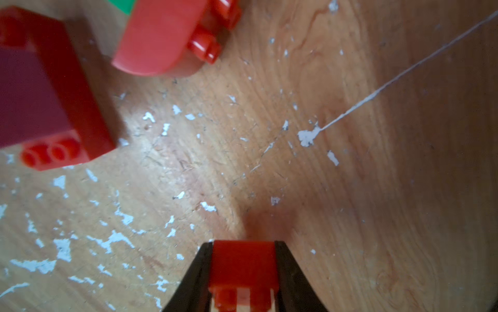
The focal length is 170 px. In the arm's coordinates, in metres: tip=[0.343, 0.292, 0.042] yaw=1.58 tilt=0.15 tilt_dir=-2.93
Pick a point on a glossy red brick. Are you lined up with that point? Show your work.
Glossy red brick: pixel (244, 264)
Spot straight below the gripper: (244, 251)
Offset right in the image: about 0.000 m
Offset up in the image: about 0.009 m, ignoring height (the point only appears below the landing spot because of the viewpoint)
Image right, in the arm's axes = (cos(yaw), sin(yaw)) = (cos(1.58), sin(1.58)) = (-0.009, 1.000)
Image up, in the arm's axes = (-sin(yaw), cos(yaw)) = (-1.000, -0.009)
Move = offset right * image right + offset up * image up = 0.000 * (-0.009, 1.000) + 0.009 * (-1.000, -0.009) = (-0.009, 0.000) m
Goal = tip + move = (0.343, 0.292) + (-0.009, 0.000) = (0.334, 0.292) m
Distance to move = sqrt((-0.009)^2 + 0.000^2) = 0.009 m
Lined up (within 0.02 m)? 0.009 < 0.02, so yes
